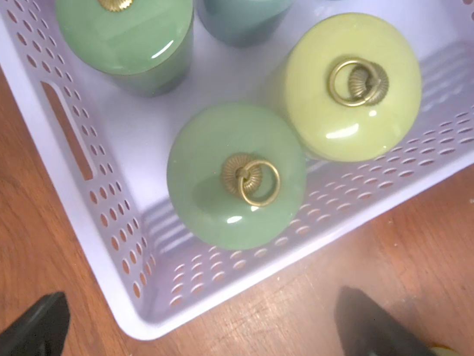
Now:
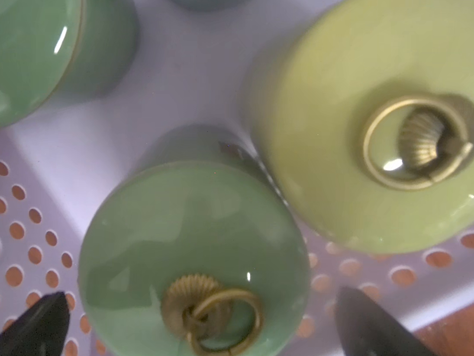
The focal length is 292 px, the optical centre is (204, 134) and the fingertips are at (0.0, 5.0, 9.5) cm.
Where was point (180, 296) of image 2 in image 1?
[232, 167]
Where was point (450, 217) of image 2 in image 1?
[380, 132]
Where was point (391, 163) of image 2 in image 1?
[344, 94]
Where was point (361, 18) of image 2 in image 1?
[328, 28]
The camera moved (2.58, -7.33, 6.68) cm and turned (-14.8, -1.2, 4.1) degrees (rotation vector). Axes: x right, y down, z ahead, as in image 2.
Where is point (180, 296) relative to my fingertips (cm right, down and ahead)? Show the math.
Same point in image 1: (232, 167)
Lens distortion: small
Corrected for the turn = (232, 167) rotated by (14.8, 1.2, -4.1) degrees = (238, 89)
Parallax in y = 89 − 296 = -207 px
Pixels from centre = 89 − 134 = -45 px
Depth = (focal length × move down − pixels from centre × move ahead) / parallax = (292 × (-7.33) − (-45) × 6.68) / (-207) = (-2140.36 − (-300.6)) / (-207) = -1839.76 / (-207) = 8.9 cm
Right of the camera ≈ -0.8 cm
Down from the camera ≈ 4.6 cm
Offset = (right, down, depth) − fingertips = (-0.8, 4.6, 8.9) − (0.0, 5.0, 9.5) = (-0.8, -0.4, -0.6) cm
Between the fingers? yes
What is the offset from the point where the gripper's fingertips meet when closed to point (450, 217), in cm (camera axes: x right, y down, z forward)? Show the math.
Same point in image 1: (380, 132)
Lens distortion: small
Corrected for the turn = (380, 132) rotated by (14.8, 1.2, -4.1) degrees = (393, 40)
Parallax in y = 40 − 217 = -177 px
Pixels from centre = 40 − 134 = -94 px
Depth = (focal length × move down − pixels from centre × move ahead) / parallax = (292 × (-7.33) − (-94) × 6.68) / (-177) = (-2140.36 − (-627.92)) / (-177) = -1512.44 / (-177) = 8.5 cm
Right of the camera = (x − centre x) × depth / focal length = (450 − 204) × 8.5 / 292 = 7.2 cm
Down from the camera = (y − centre y) × depth / focal length = (217 − 134) × 8.5 / 292 = 2.4 cm
Offset = (right, down, depth) − fingertips = (7.2, 2.4, 8.5) − (0.0, 5.0, 9.5) = (7.2, -2.6, -1.0) cm
Between the fingers? no
